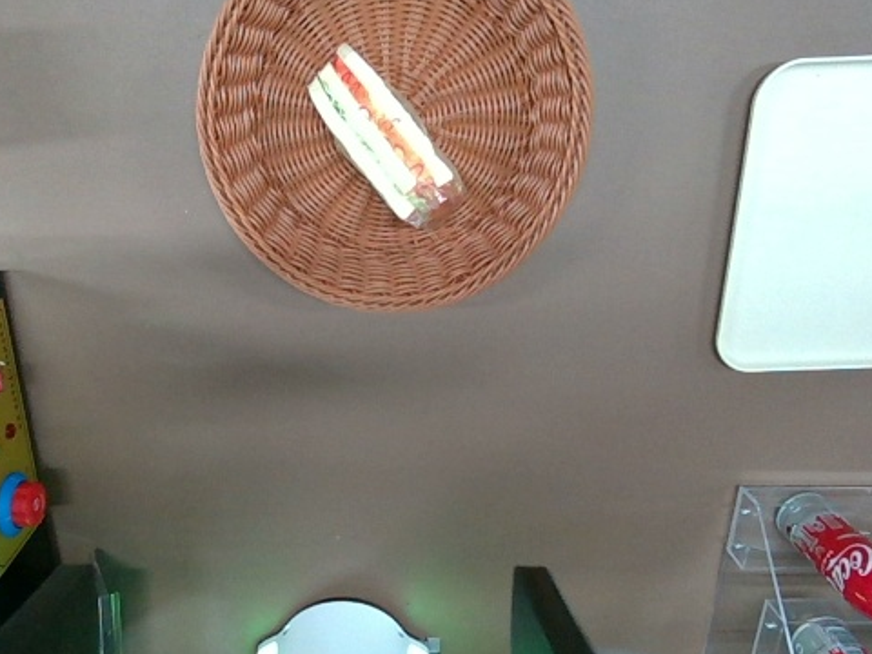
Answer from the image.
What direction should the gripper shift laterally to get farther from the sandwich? left
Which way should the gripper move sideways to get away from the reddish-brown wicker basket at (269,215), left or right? right
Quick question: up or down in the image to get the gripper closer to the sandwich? up
